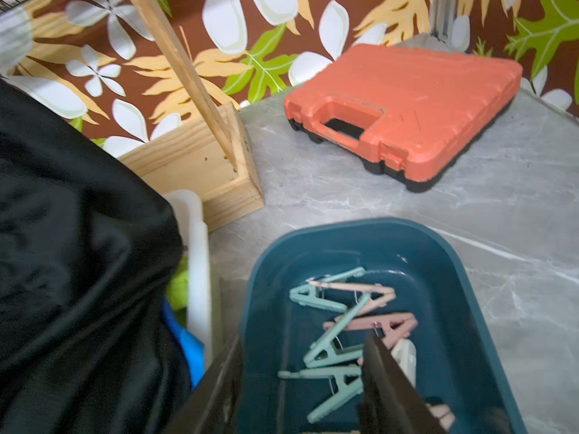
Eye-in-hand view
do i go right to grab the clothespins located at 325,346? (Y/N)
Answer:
Y
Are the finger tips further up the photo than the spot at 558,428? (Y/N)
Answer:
Y
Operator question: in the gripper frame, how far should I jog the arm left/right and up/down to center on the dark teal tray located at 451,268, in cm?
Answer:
Right: 10.6 cm, down: 2.4 cm
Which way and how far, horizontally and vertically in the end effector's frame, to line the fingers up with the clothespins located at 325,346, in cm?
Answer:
Right: 2.0 cm, down: 10.0 cm
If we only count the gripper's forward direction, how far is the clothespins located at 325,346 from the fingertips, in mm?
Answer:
78 mm
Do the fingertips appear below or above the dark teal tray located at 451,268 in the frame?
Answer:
Below
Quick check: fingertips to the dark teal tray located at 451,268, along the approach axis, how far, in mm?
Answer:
80 mm
